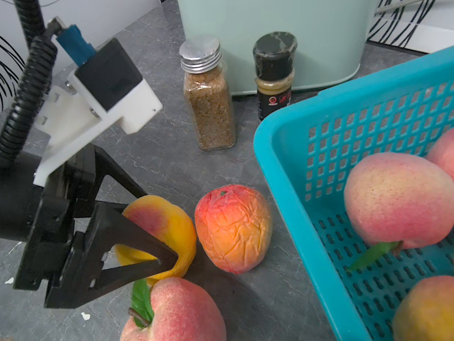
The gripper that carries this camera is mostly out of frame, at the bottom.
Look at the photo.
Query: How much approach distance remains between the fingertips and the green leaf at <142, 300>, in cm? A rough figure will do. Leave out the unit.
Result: 7
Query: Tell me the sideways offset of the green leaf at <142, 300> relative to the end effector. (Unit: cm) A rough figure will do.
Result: 5 to the left
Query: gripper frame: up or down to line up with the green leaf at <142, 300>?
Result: down
